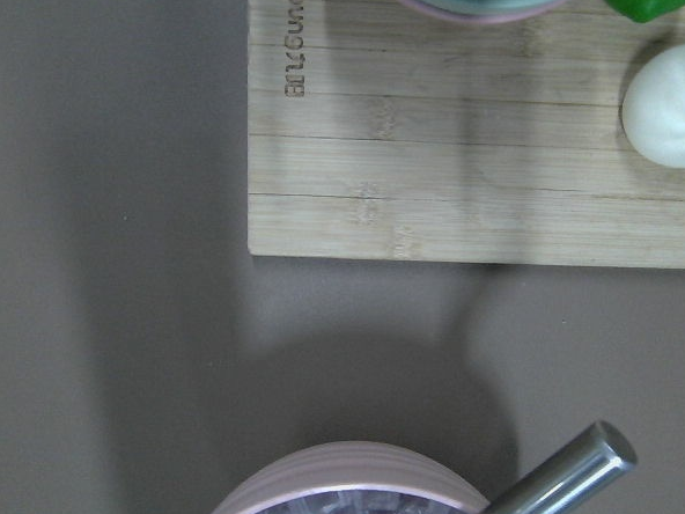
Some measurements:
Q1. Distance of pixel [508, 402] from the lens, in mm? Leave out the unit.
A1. 325

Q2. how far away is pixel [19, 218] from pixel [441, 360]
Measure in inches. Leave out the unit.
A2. 10.0

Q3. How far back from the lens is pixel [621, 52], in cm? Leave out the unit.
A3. 27.1

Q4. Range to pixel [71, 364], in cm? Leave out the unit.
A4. 32.0

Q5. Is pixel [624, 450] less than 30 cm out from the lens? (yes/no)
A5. yes

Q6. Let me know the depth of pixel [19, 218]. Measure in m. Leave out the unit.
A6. 0.302

